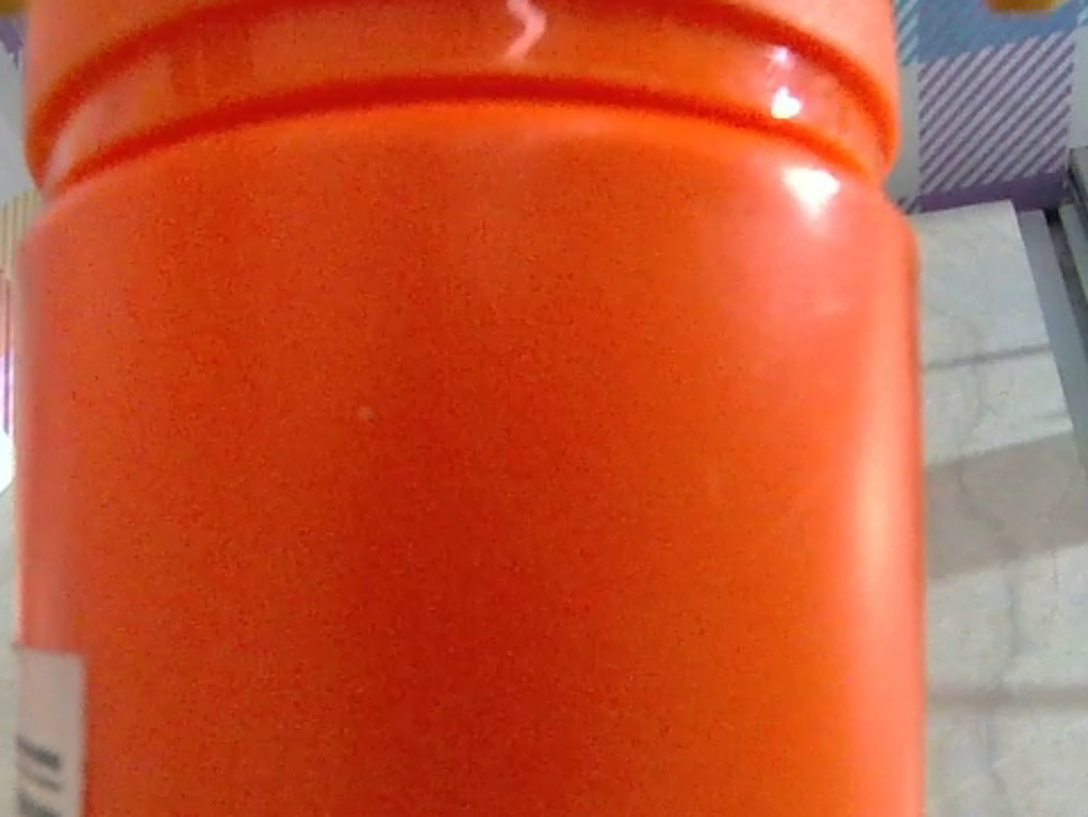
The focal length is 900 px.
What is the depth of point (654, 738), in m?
0.046
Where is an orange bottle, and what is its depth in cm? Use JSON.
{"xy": [472, 444], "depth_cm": 4.4}
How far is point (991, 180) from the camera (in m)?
0.613
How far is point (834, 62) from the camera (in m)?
0.050
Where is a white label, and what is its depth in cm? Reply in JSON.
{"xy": [51, 679], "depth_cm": 5.2}
